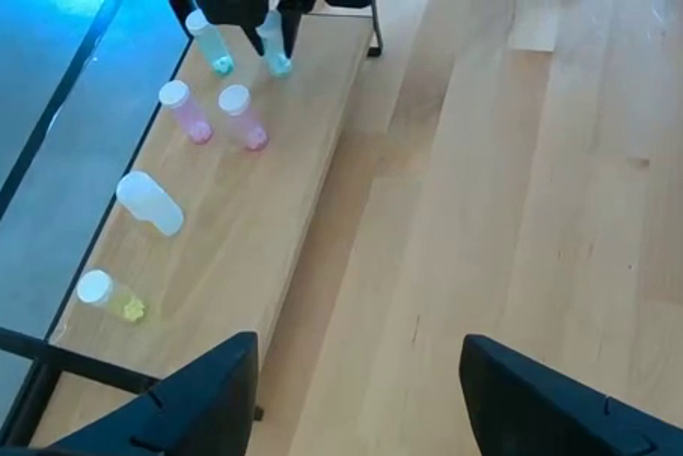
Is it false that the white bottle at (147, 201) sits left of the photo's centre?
no
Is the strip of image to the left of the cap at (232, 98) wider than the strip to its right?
no
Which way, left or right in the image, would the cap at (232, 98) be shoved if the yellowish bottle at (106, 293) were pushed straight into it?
right
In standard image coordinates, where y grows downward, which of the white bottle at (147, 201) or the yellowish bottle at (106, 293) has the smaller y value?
the white bottle
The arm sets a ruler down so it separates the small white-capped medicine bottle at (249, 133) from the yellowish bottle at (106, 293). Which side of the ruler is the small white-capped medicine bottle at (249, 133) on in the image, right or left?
right
